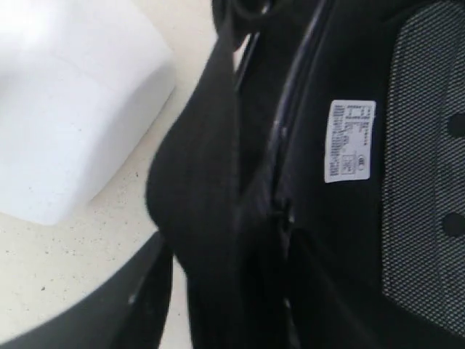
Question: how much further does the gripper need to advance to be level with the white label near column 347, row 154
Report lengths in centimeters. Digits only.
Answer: 7.0

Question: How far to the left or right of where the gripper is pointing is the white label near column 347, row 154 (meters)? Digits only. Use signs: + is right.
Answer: +0.060

